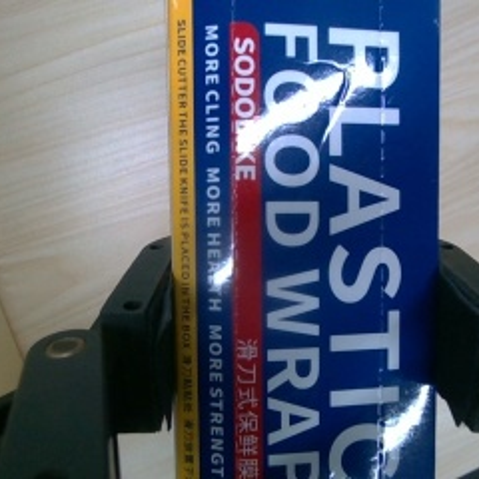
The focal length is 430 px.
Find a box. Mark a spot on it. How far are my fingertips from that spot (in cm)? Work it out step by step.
Where the fingertips would meet: pixel (290, 268), depth ≈ 11.4 cm
Box: pixel (304, 76), depth ≈ 8.1 cm
Forward = object depth − fingertip depth = 8.1 − 11.4 = -3.3 cm
Right of the fingertips ≈ 0.0 cm
Down from the fingertips ≈ -3.8 cm
Straight-line distance = √(forward² + right² + down²) = √((-3.3)² + 0.0² + (-3.8)²) = 5.0 cm
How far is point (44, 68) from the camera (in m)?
0.26
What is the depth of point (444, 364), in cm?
8.4
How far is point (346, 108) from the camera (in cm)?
8.3
